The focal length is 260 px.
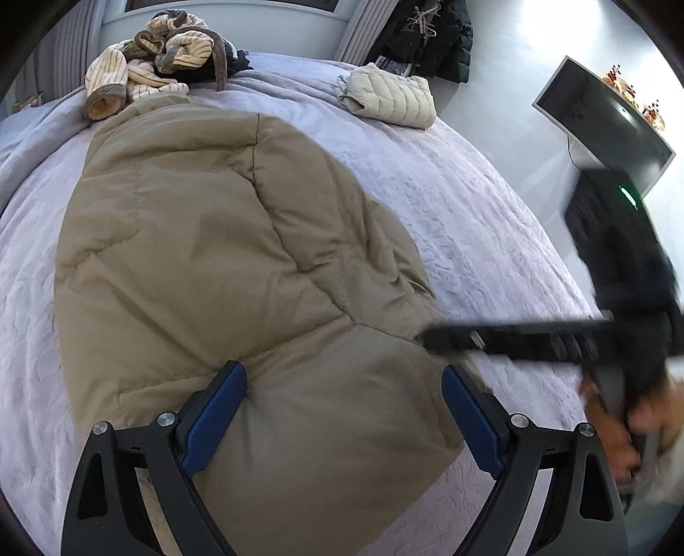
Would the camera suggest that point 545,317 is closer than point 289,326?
No

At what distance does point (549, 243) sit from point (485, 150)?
103.3 centimetres

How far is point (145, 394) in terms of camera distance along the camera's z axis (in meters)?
0.08

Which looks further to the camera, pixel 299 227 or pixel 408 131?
pixel 408 131

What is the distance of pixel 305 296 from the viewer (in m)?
0.14

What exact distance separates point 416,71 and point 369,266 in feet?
5.80

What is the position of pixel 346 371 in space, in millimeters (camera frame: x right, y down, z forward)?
(2, 38, 124)

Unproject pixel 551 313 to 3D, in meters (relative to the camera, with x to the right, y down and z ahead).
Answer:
(0.401, 0.041, 0.389)

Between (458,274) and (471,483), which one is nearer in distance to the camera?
(471,483)

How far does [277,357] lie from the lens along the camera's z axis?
12.1cm

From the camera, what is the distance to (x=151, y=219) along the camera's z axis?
9.7cm

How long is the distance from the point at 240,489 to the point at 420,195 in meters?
0.46

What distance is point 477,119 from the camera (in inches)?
46.30

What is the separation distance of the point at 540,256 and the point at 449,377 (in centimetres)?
54.4

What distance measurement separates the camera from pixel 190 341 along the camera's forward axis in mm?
100

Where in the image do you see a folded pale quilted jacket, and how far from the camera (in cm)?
(389, 96), 52.6 cm

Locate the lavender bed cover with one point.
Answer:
(470,206)

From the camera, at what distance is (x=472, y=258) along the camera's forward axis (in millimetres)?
375

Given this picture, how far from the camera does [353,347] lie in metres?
0.13

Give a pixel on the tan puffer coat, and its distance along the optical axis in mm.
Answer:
(222, 265), 112 mm
